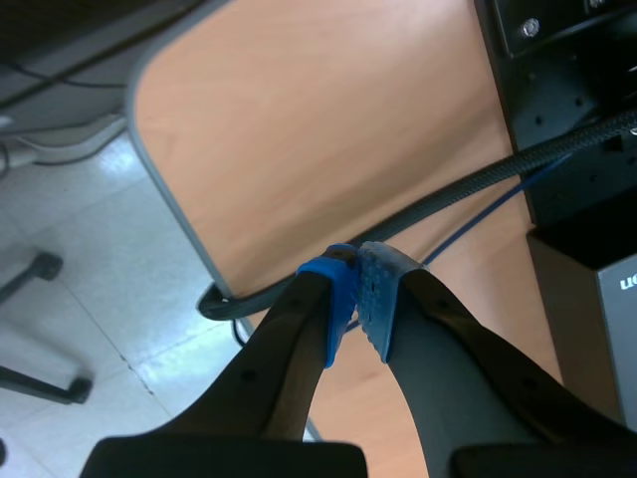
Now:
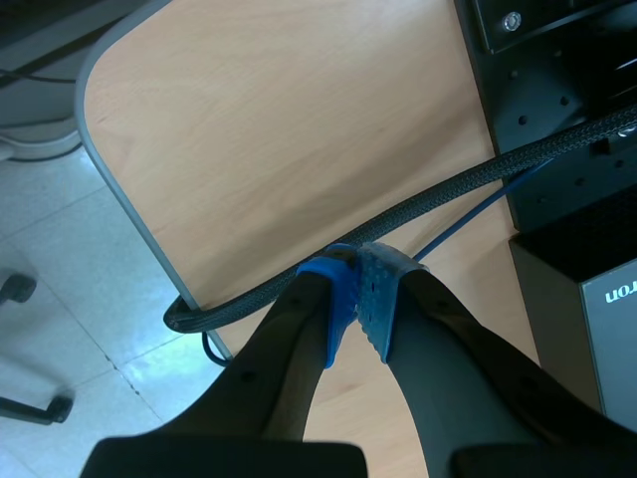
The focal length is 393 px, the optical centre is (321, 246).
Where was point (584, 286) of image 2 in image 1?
[600, 273]
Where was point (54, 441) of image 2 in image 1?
[69, 440]
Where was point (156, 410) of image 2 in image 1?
[169, 409]
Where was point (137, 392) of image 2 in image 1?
[151, 392]
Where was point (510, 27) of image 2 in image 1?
[528, 32]
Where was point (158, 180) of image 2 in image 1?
[199, 175]
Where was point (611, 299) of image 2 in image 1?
[626, 286]
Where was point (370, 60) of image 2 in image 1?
[397, 63]
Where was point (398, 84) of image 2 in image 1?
[423, 86]
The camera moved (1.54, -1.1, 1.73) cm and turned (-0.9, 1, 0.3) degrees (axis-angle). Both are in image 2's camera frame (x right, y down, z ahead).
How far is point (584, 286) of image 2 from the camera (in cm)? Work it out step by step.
In image 1: (600, 273)
Lens distortion: small
Without the rotation = (600, 273) rotated by (0.9, -1, -0.3) degrees = (590, 265)
Disparity in y = 265 - 286 = -21 px
Pixels from centre = 265 - 246 = 19 px
Depth = (focal length × move down - pixels from centre × move ahead) / disparity = (393 × (-1.1) - 19 × 1.73) / (-21) = (-432.3 - 32.87) / (-21) = -465.17 / (-21) = 22.2 cm
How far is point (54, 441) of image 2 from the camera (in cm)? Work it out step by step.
In image 1: (69, 440)
Lens distortion: small
Without the rotation = (69, 440) rotated by (0.9, -1, -0.3) degrees = (62, 436)
Disparity in x = 62 - 54 = 8 px, too small to triangulate
Depth by eye ≈ 123.2 cm
